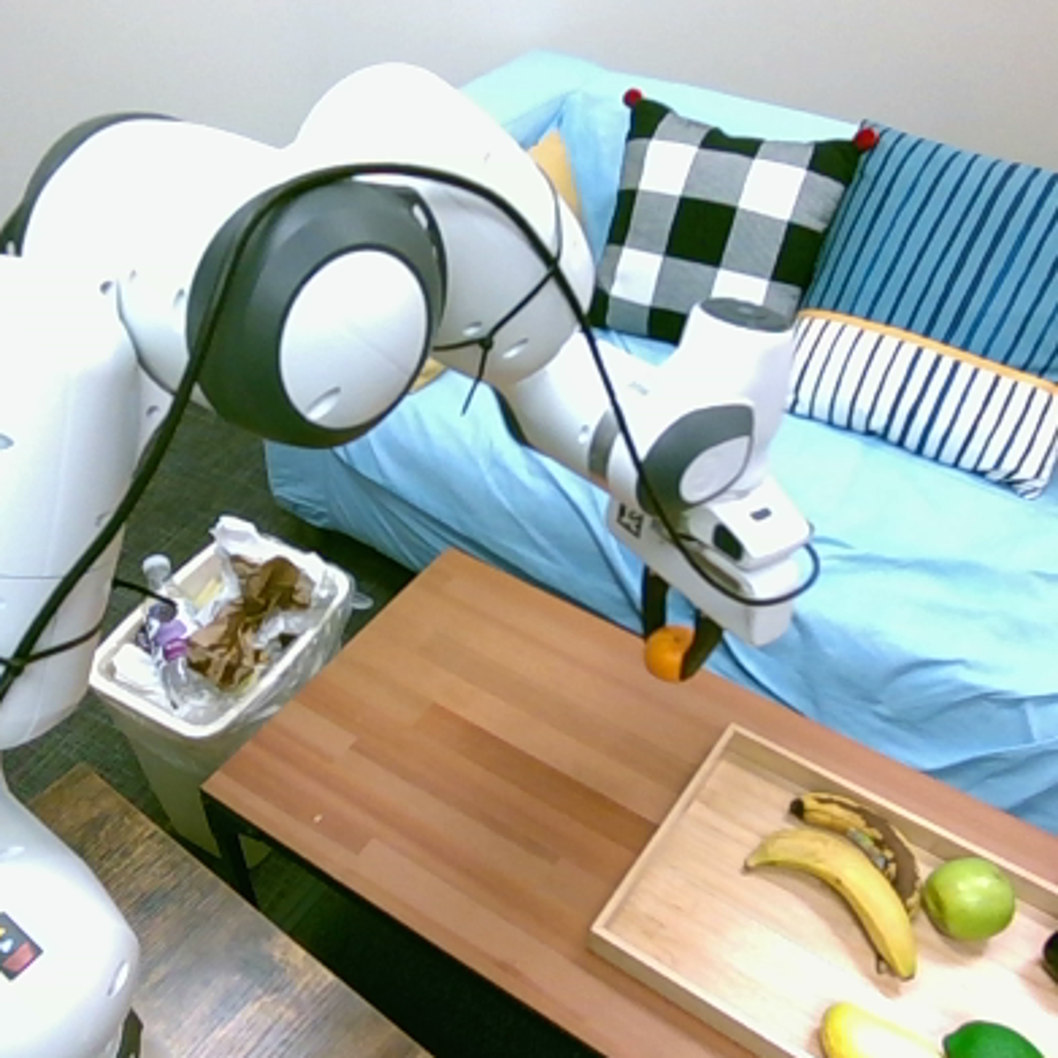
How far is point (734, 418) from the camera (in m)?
0.770
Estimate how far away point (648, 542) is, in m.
0.971
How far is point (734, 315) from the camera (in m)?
0.786
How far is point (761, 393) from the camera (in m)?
0.795
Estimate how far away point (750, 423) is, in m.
0.780
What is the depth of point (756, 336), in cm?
77.1
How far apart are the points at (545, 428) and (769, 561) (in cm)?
20.7
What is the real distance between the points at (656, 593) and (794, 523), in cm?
17.0
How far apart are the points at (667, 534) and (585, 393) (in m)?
0.200
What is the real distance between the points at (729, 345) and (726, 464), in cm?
8.3
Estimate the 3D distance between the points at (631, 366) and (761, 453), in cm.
13.0
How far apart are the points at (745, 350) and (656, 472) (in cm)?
11.2
